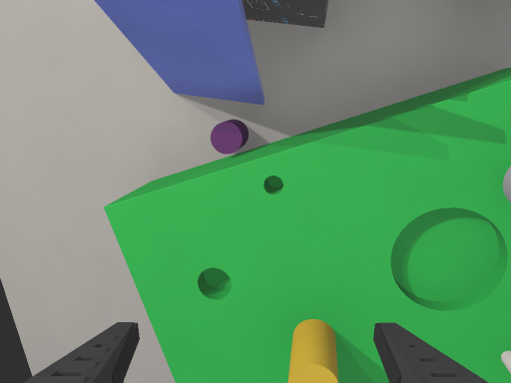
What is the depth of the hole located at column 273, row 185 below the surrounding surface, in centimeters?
Approximately 1.5 cm.

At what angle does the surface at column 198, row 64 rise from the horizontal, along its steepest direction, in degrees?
Approximately 70 deg.

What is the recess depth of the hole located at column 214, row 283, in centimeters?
Approximately 1.2 cm.

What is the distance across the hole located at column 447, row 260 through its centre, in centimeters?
Approximately 5.1 cm.

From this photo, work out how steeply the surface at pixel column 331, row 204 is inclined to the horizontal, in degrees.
Approximately 0 deg.

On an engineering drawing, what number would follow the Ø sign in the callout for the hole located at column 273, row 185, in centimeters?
Approximately 0.9 cm.

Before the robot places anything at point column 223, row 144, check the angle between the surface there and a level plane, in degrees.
Approximately 0 deg.

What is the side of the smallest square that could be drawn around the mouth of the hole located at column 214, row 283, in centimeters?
Approximately 1.8 cm.

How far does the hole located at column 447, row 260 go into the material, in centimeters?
Approximately 0.9 cm.

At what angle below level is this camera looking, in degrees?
Approximately 74 deg.

